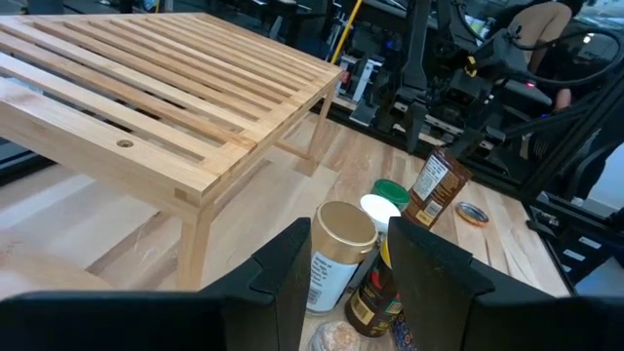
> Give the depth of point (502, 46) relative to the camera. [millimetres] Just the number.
489
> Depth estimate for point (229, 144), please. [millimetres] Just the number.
219
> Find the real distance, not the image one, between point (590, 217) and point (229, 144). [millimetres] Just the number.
808
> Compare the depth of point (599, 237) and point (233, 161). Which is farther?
point (599, 237)
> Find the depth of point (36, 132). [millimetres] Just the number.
185
